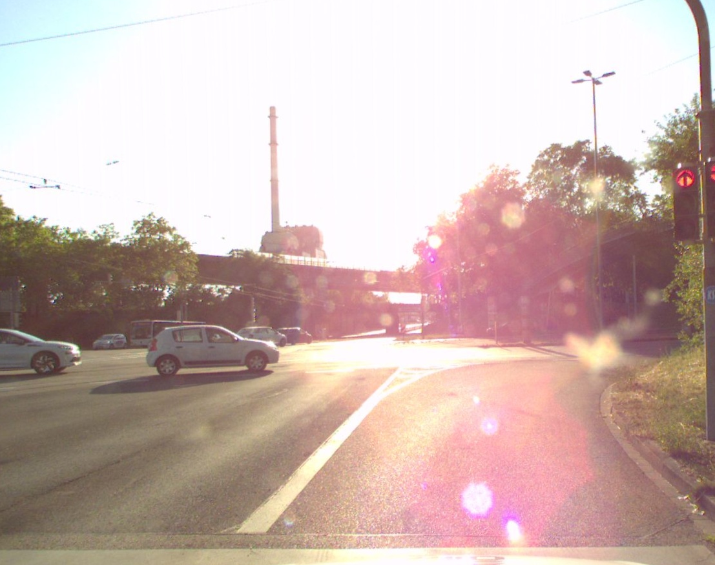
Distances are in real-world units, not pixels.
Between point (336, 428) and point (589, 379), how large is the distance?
826 cm

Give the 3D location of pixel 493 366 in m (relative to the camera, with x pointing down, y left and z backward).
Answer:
(2.60, -4.34, -19.00)

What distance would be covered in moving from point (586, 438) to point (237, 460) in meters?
4.24

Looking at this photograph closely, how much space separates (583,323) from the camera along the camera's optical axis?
6903 centimetres

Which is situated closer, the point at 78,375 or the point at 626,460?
the point at 626,460

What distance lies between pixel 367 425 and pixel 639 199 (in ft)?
231

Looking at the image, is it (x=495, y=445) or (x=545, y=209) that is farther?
(x=545, y=209)

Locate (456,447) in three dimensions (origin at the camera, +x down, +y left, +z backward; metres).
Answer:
(1.95, -1.22, -7.29)

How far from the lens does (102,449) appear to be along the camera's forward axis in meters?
8.25

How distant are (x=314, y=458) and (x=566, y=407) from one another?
5101 millimetres

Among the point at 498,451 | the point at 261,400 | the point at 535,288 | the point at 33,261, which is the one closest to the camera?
the point at 498,451

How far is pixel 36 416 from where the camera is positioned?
11784 mm

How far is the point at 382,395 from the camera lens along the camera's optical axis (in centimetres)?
1274

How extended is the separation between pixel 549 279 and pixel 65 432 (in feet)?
208

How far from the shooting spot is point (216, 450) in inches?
303

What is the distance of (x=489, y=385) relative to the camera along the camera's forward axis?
45.6ft

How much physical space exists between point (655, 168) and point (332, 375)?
10.7 m

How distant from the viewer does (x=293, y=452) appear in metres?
7.44

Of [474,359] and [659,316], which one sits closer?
[474,359]

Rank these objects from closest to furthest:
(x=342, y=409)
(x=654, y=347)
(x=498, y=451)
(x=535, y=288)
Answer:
(x=498, y=451) < (x=342, y=409) < (x=654, y=347) < (x=535, y=288)

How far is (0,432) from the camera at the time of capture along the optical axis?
10.2m

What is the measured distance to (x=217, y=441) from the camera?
331 inches

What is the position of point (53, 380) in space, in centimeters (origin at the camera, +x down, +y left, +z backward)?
(300, 900, -2040)
